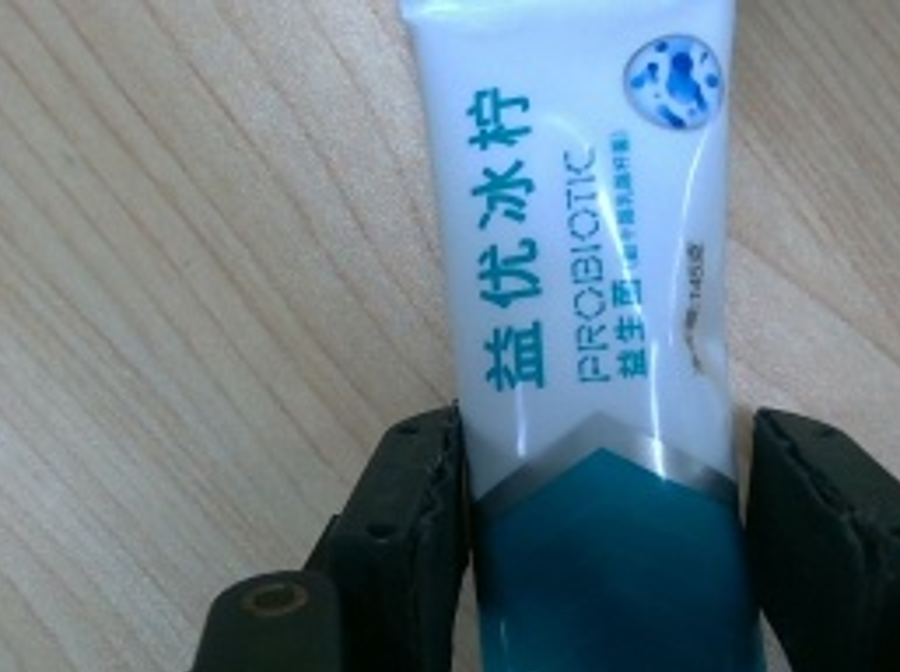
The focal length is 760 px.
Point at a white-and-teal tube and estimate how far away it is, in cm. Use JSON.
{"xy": [600, 435], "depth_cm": 7.7}
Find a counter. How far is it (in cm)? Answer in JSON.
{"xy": [68, 316], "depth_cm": 11.0}
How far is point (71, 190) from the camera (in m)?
0.110
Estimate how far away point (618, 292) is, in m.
0.077
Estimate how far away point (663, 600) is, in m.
0.077
